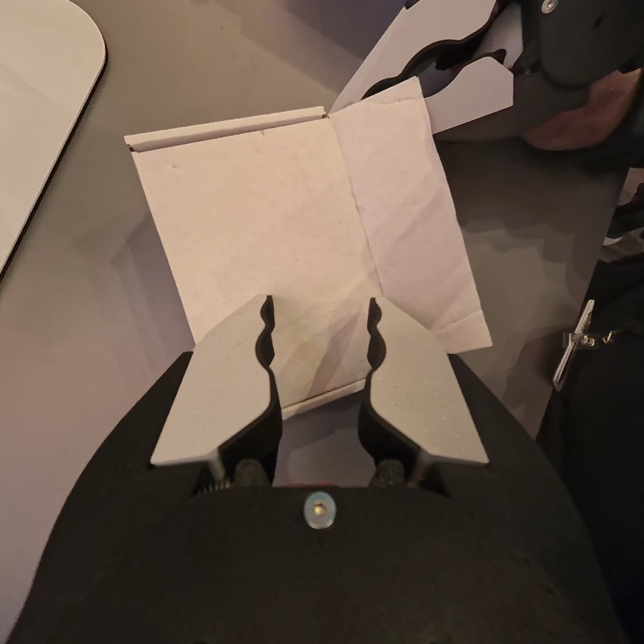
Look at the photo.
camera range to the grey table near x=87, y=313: 173 mm
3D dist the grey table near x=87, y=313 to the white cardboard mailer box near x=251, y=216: 128 mm
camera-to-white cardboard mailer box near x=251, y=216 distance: 141 mm
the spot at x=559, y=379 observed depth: 220 mm
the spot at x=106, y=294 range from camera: 175 mm
